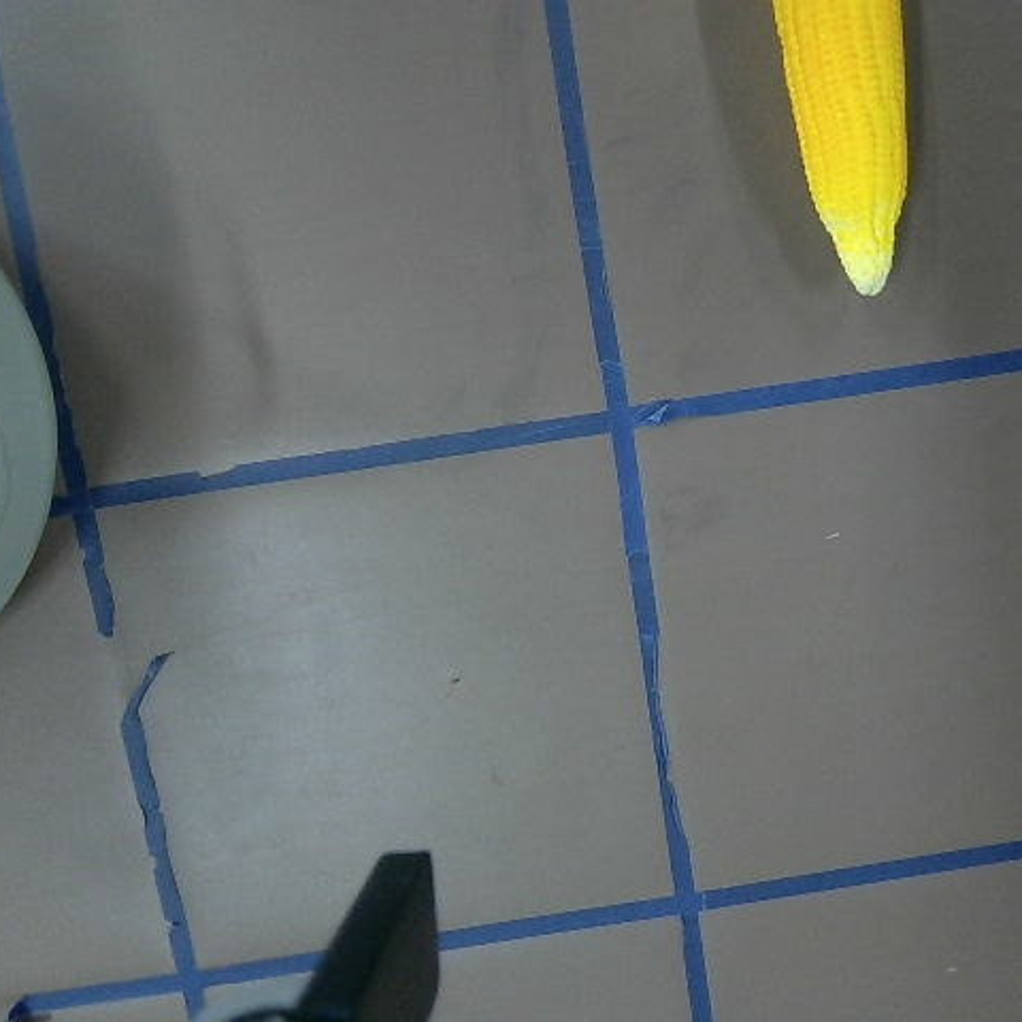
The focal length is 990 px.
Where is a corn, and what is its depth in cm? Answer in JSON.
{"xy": [844, 43], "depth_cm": 39.0}
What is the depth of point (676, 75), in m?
0.430
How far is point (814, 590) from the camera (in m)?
0.470
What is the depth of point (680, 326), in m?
0.447
